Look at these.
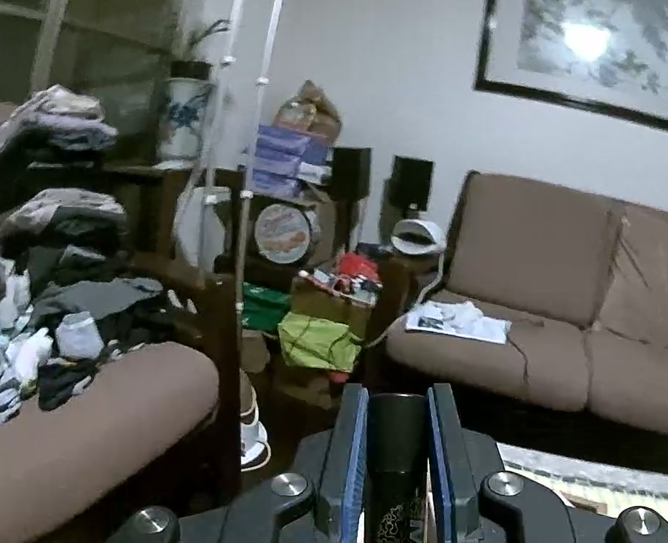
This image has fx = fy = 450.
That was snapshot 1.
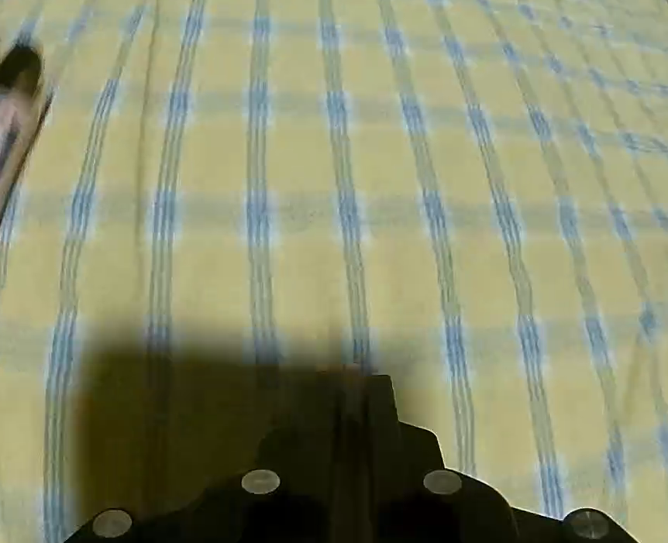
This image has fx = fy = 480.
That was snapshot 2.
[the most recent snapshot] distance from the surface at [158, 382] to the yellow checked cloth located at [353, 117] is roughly 0.112 m
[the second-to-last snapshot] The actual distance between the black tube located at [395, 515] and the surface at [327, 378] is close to 1.448 m.
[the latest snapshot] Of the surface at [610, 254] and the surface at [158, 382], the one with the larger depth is the surface at [610, 254].
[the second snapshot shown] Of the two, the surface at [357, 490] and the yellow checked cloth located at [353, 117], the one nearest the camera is the surface at [357, 490].
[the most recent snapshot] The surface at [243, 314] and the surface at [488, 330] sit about 0.074 m from each other.
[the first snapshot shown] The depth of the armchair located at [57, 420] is 0.593 m.
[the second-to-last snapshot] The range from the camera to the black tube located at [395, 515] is 0.100 m.
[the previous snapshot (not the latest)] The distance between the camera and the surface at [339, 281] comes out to 1.568 m.
